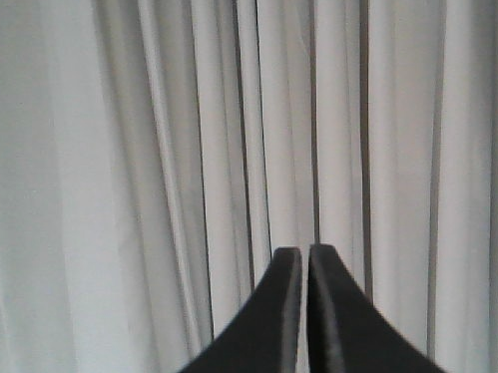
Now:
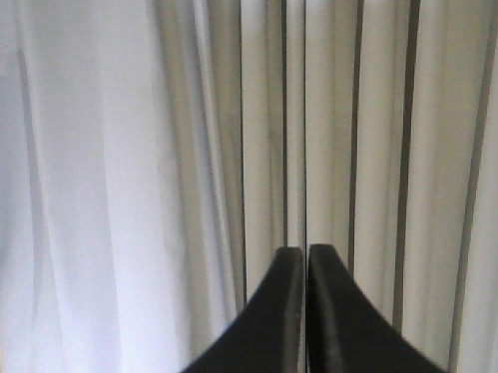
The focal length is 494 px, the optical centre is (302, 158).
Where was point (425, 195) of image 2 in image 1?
[389, 254]
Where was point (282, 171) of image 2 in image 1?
[247, 239]
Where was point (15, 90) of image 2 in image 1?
out of view
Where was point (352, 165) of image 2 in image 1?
[316, 228]
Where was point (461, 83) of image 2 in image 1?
[413, 143]
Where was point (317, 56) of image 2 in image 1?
[275, 127]
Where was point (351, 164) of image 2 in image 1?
[315, 227]
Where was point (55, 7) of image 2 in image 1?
[9, 96]
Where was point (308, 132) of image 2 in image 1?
[271, 200]
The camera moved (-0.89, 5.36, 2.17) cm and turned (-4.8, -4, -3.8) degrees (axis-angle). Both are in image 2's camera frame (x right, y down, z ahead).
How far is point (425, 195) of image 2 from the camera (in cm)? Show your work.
Same point in image 1: (389, 254)
Lens distortion: small
Corrected for the turn = (389, 254) rotated by (4.8, 4, 3.8) degrees = (418, 219)
Shift in y = 219 - 195 = 24 px
Pixels from centre = 219 - 158 = 61 px
Depth = (focal length * move down - pixels from centre * move ahead) / shift = (494 * 5.36 - 61 * 2.17) / 24 = (2647.84 - 132.37) / 24 = 2515.47 / 24 = 104.8 cm
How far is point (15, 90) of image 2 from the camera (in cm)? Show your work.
Same point in image 1: out of view, so can't triangulate
Depth ~ 100.4 cm
